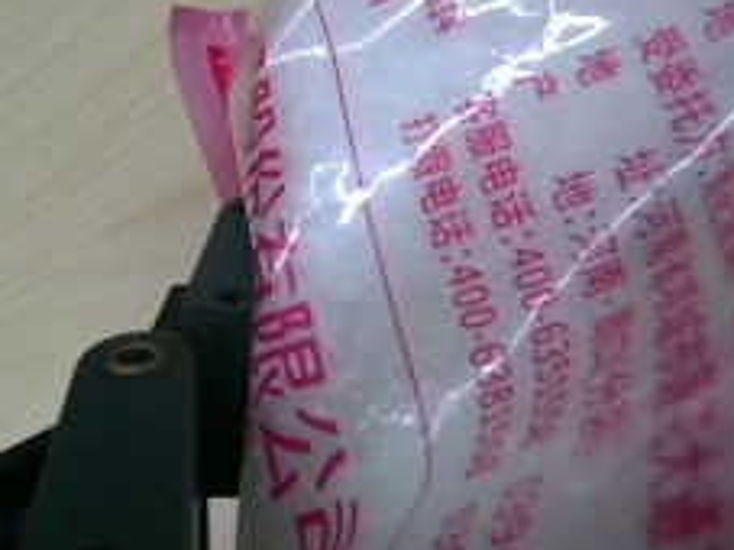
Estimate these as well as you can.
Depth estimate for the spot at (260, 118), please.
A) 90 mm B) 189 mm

A) 90 mm

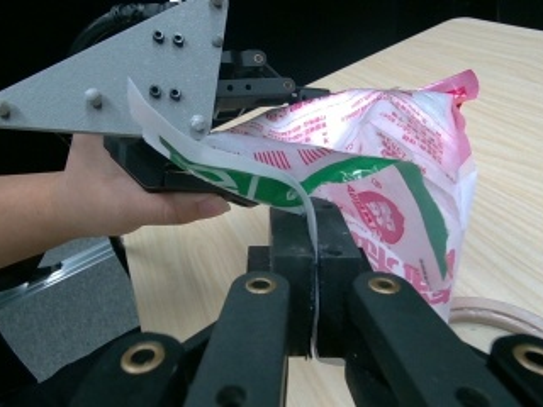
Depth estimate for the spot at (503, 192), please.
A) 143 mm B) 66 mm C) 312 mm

C) 312 mm

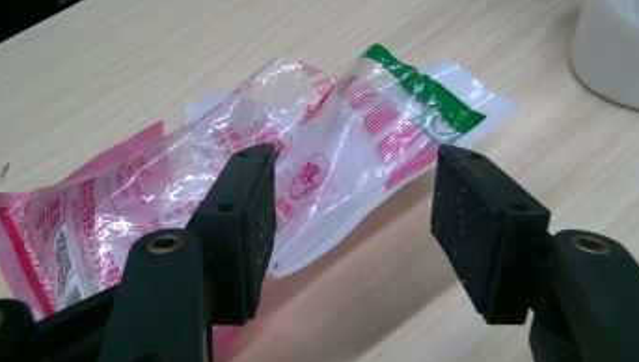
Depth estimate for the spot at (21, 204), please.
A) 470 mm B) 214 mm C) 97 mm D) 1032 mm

B) 214 mm

